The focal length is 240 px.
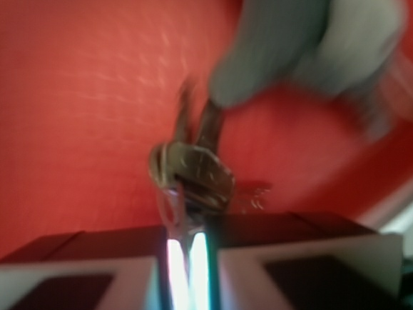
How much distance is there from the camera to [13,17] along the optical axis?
0.301 ft

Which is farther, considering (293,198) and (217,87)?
(293,198)

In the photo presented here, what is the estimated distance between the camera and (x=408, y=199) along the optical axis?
0.350ft

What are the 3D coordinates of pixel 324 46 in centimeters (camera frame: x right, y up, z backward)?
(3.7, 3.4, -7.5)

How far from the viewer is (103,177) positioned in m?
0.106

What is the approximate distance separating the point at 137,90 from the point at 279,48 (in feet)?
0.193

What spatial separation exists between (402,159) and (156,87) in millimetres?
116

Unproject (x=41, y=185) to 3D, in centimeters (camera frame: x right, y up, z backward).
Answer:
(-7.8, -1.4, -10.4)

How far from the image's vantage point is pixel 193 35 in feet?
0.326

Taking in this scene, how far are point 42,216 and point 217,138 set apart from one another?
93mm

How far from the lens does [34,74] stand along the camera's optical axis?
0.096m

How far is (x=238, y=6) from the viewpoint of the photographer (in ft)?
0.325

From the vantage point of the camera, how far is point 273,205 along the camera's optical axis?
0.376ft

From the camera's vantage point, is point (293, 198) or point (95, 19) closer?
point (95, 19)

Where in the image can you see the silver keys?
[192,175]

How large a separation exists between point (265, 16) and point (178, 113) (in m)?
0.049

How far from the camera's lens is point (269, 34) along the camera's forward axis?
78 mm
